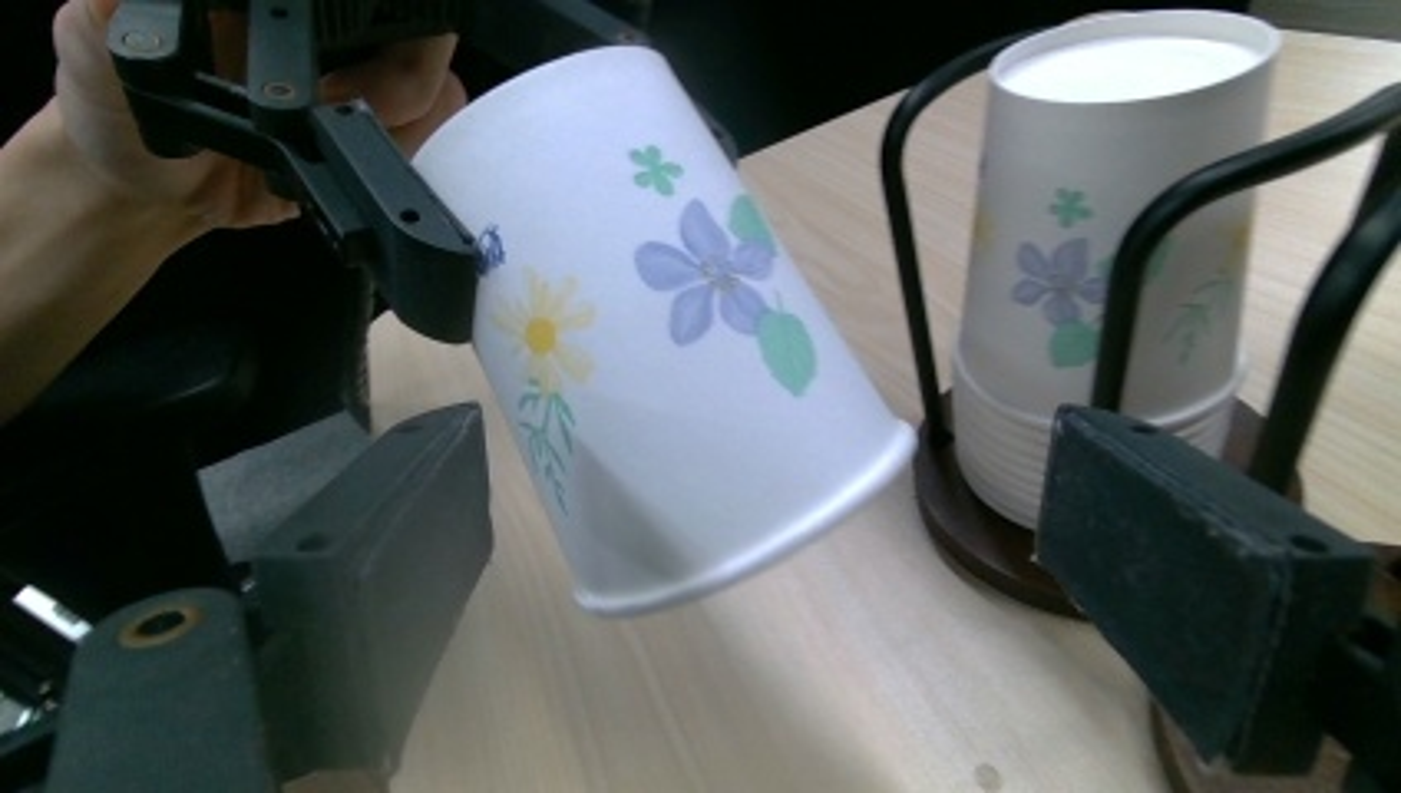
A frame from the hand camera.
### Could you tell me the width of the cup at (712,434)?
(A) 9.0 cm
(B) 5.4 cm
B

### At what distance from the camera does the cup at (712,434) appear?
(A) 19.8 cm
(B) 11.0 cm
B

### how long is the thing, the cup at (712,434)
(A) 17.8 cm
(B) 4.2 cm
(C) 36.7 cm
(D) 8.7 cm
D

